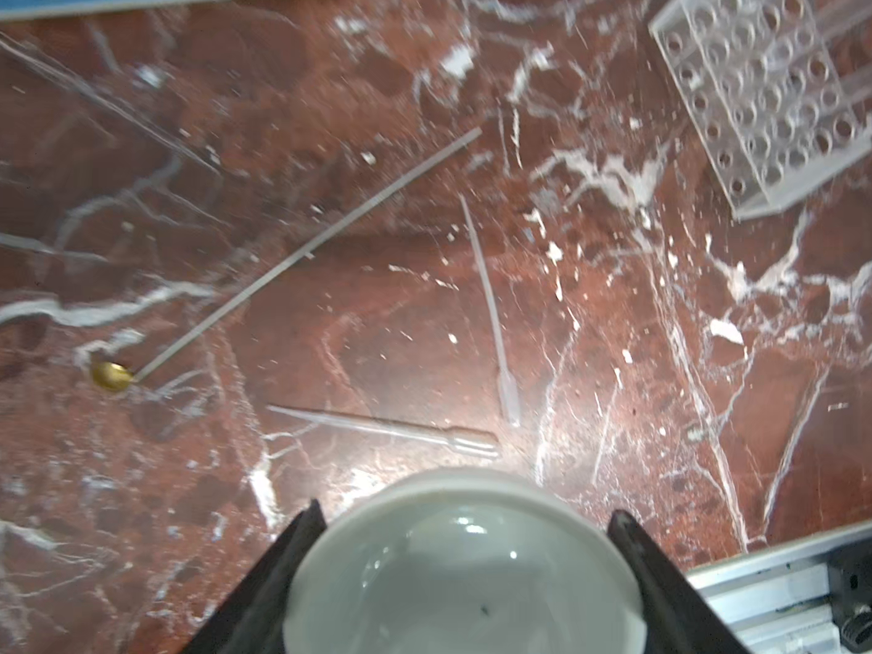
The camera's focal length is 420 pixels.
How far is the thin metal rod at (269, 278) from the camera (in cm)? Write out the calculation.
Real span ~ 24.2 cm
Edges: (134, 376), (479, 127)
Span in the image = sqrt((479 - 134)**2 + (376 - 127)**2) = 425 px
Distance = focal length * real span / span in the image = 420 * 24.2 / 425 = 23.9 cm
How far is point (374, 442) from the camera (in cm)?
25.6
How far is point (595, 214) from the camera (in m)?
0.270
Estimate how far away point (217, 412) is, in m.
0.243
